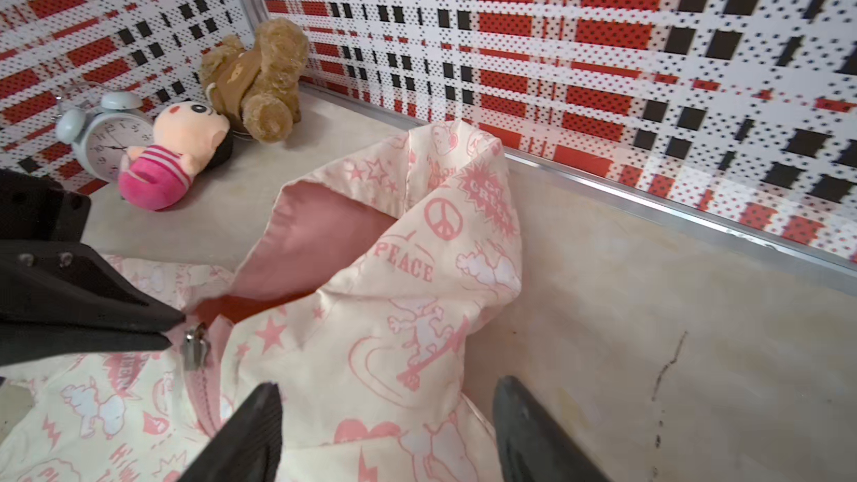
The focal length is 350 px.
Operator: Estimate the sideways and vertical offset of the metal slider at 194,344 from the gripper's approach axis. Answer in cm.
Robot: left by 8.6 cm and down by 3.2 cm
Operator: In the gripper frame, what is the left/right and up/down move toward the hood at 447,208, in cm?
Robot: right by 4.4 cm and down by 2.1 cm
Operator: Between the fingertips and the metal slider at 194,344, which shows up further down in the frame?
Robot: the fingertips
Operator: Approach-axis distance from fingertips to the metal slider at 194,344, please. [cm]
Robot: approx. 5.2 cm
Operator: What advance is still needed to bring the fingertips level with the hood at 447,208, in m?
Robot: approx. 0.161 m
